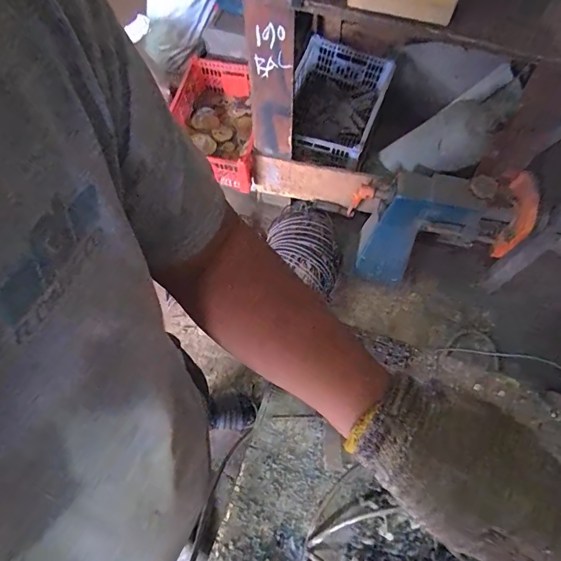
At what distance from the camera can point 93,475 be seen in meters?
0.245

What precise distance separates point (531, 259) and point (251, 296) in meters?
1.192

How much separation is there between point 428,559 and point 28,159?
0.415m

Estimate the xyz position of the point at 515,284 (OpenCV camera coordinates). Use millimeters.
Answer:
(780, 14, 1362)

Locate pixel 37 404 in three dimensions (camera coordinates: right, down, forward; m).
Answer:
(-0.117, 0.060, 0.198)

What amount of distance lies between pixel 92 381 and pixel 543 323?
5.050ft

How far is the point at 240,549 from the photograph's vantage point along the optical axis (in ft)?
1.163

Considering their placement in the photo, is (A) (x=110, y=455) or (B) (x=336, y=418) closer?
(A) (x=110, y=455)

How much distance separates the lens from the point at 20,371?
0.183 metres

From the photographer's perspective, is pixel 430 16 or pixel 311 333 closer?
pixel 311 333

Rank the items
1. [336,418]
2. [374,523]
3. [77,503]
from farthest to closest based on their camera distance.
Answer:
[374,523] > [336,418] > [77,503]

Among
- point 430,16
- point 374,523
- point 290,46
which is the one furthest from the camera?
point 290,46

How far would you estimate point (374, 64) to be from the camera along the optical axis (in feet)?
4.598

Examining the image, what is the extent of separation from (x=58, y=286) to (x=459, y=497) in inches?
9.95

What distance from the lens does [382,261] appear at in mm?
1316

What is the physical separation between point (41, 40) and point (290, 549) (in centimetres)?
39.6

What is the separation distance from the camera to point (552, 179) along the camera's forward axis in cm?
128.9

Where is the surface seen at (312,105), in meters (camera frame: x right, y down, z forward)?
(0.121, -0.657, 1.541)

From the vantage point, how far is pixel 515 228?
1.057 m

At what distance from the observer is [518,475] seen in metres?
0.236

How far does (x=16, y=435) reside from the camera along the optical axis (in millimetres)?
194

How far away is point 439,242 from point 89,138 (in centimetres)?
140.8

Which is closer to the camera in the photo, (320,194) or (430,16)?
(430,16)
